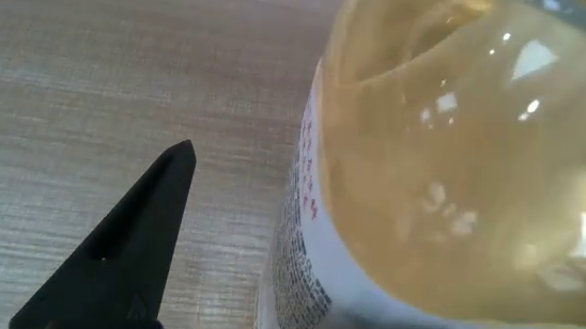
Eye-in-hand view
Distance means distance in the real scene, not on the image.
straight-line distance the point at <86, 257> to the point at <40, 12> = 19.3 cm.
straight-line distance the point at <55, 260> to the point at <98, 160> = 4.8 cm.
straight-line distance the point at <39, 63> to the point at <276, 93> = 12.7 cm.
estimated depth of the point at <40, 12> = 20.1 cm.
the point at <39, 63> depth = 18.8 cm.
